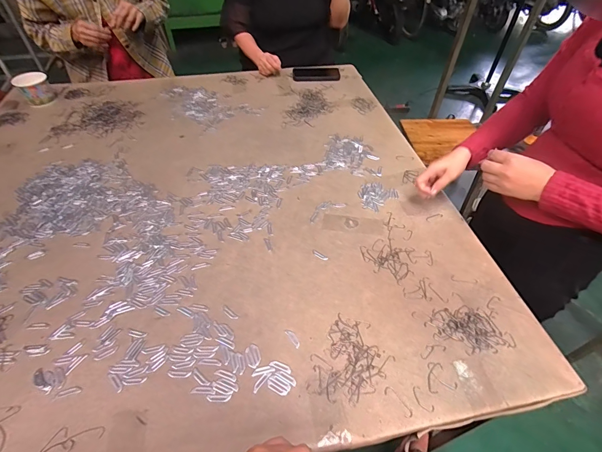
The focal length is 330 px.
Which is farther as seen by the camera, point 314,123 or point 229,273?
point 314,123

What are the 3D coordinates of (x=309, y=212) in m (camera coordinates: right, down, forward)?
(0.018, -0.031, 0.736)

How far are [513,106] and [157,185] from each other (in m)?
0.840

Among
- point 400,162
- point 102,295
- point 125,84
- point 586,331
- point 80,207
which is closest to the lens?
point 102,295

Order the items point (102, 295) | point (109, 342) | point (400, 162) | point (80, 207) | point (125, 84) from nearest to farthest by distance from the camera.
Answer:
point (109, 342)
point (102, 295)
point (80, 207)
point (400, 162)
point (125, 84)

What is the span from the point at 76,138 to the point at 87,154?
0.348ft

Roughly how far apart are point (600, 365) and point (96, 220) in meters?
1.850

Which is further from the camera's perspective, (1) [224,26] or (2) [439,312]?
(1) [224,26]

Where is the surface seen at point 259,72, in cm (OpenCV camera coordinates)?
(-16.0, -58.9, 125.1)

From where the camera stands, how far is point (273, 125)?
985mm

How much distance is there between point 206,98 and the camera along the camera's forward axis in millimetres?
1115

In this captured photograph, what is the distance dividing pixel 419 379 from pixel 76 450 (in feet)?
1.595

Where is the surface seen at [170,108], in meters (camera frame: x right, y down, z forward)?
(-0.423, -0.380, 1.060)

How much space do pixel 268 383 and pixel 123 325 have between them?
10.43 inches

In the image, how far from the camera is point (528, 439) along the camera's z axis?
1119 mm

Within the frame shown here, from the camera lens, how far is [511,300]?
58.9 centimetres

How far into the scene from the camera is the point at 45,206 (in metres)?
0.729

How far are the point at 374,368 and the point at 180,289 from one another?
36.1 cm

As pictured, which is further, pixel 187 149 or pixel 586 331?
pixel 586 331

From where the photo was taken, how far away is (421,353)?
524 mm

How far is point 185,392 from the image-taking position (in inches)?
18.87

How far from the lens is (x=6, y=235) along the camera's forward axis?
2.195 feet

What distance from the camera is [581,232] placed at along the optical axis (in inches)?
23.06
